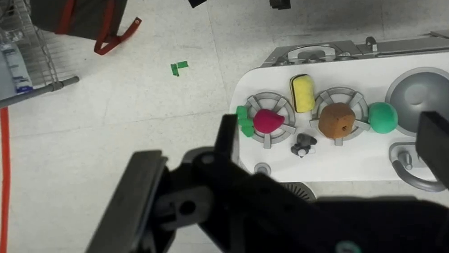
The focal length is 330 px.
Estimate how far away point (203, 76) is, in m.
1.299
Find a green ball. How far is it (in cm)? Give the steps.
Location: (383, 116)
Opposite edges: (383, 102), (383, 133)
Span in the image = 133 − 102 = 31 px
Real span ≈ 6.9 cm
Depth = focal length × real span / span in the image = 330 × 6.9 / 31 = 73.5 cm
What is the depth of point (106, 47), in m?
1.247
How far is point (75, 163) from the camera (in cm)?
151.6
